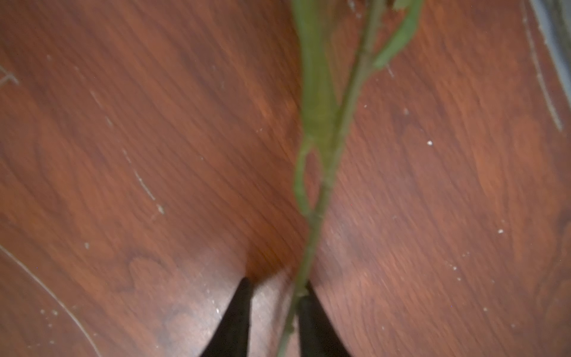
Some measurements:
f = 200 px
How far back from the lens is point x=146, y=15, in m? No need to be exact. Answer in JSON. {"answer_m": 0.08}
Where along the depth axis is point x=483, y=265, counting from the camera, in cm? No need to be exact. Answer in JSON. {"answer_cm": 10}
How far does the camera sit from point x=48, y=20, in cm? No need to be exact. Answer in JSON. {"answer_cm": 8}
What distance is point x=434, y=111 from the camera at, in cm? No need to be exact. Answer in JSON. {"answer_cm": 9}
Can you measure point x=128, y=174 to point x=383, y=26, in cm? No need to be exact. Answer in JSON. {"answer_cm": 12}
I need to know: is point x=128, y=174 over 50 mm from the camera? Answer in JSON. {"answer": true}
